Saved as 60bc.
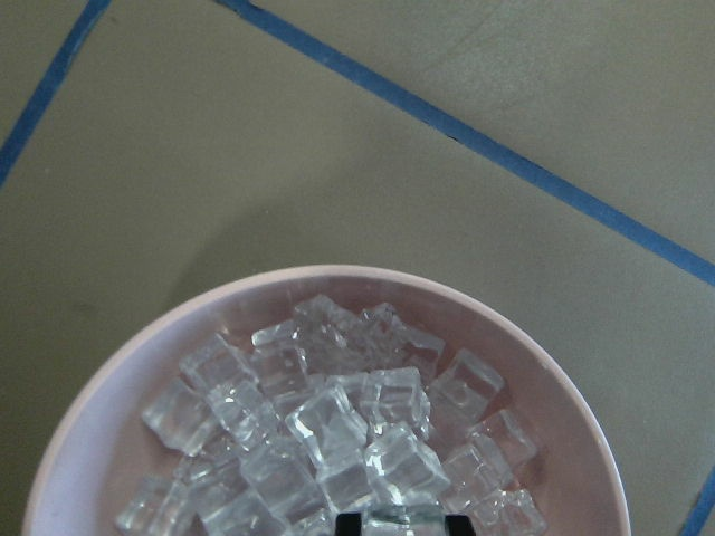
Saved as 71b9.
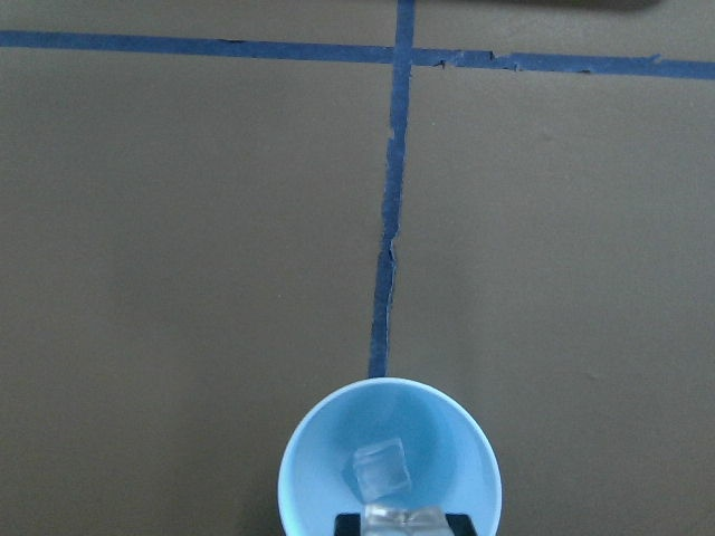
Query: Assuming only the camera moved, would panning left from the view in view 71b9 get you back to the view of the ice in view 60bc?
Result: No.
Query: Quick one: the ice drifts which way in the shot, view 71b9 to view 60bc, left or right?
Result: Left.
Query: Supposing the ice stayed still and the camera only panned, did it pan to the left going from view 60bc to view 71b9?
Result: Yes.
